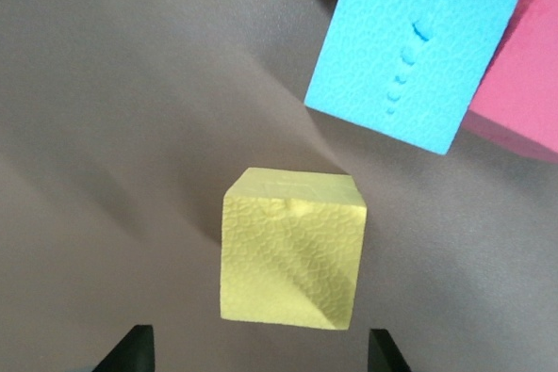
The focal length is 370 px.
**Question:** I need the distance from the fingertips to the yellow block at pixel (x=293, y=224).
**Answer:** roughly 5.9 centimetres

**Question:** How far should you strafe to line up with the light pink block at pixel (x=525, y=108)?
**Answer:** right 10.1 centimetres

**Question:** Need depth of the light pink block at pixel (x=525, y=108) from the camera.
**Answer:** roughly 13.6 centimetres

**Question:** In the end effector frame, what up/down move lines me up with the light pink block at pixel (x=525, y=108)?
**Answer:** up 10.2 centimetres

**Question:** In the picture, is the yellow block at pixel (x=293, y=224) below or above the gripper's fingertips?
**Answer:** above

